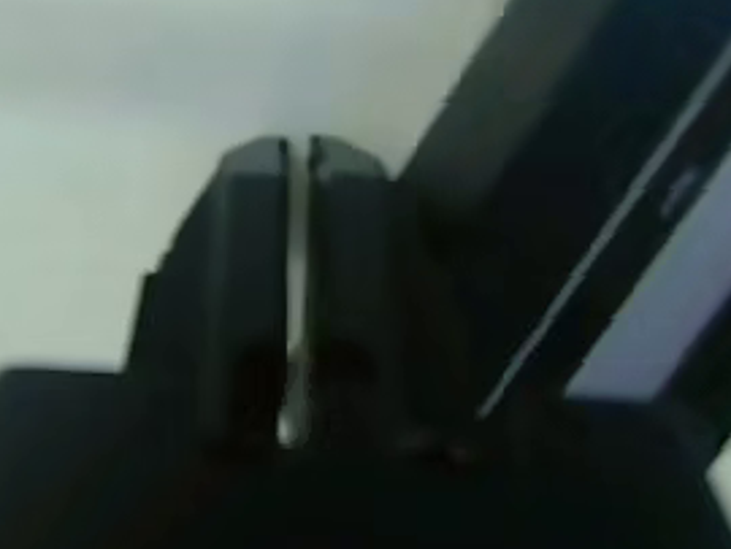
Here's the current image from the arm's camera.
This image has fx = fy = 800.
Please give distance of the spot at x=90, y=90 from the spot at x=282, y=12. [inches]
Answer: Approximately 1.1 inches.
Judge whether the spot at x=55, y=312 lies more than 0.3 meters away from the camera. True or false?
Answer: False
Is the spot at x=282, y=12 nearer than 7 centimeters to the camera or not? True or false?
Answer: False
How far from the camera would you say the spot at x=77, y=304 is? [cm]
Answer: The camera is 11.2 centimeters from the spot at x=77, y=304.
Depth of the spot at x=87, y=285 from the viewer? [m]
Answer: Roughly 0.111 meters from the viewpoint.
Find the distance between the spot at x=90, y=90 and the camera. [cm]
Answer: Its depth is about 10.2 centimeters.
